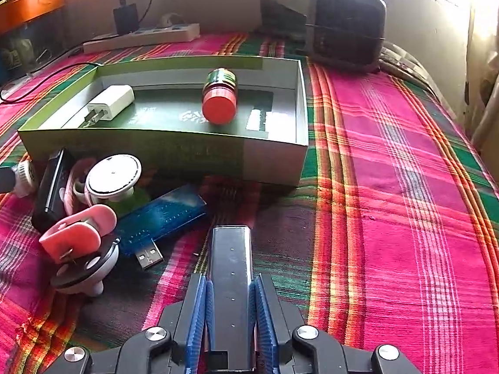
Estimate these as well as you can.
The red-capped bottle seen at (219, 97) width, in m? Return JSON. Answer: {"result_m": 0.028}
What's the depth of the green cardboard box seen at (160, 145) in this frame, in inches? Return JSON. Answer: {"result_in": 6.5}
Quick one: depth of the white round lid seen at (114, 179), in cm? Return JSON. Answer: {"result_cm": 13.9}
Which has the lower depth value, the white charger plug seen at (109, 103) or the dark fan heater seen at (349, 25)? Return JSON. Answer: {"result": "white charger plug"}
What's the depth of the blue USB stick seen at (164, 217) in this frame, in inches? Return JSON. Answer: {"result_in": 5.6}
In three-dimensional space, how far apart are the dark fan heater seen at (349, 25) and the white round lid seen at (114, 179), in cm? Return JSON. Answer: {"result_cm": 36.7}
